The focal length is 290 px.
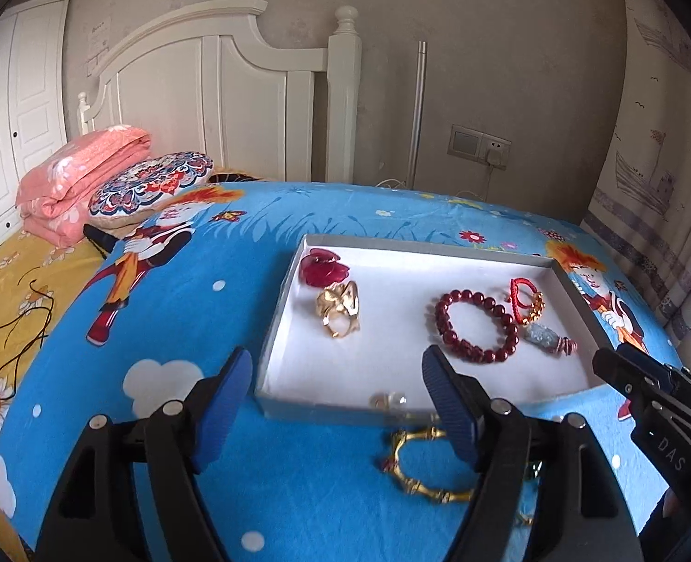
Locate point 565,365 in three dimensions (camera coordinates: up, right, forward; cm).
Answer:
(-7.6, 19.8, 19.2)

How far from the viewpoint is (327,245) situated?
274mm

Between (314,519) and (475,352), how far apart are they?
158 mm

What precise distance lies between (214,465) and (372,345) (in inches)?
5.48

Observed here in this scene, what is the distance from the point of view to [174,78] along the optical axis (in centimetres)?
67.9

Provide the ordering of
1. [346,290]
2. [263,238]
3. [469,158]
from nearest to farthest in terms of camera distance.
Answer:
[346,290] < [263,238] < [469,158]

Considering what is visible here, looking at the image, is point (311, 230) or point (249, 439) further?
point (311, 230)

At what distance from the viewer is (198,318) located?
0.22 m

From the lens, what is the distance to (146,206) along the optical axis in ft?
1.63

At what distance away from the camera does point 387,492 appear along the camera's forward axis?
12.7 cm

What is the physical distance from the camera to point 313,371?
18.8 centimetres

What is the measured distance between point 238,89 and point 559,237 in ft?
2.98

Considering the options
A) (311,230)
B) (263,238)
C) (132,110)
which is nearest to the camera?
(263,238)

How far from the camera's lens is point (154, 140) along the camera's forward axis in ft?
2.77

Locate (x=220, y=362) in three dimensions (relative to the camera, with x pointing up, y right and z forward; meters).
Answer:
(-0.060, -0.091, 0.188)

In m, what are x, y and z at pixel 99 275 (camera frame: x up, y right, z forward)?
(0.005, -0.292, 0.246)

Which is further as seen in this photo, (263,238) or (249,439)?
(263,238)

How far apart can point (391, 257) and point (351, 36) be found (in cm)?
63.0

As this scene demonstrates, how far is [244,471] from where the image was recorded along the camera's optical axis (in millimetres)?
130

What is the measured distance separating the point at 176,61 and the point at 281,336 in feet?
3.49

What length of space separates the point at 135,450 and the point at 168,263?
27.1 cm

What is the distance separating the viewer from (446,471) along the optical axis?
0.444 ft
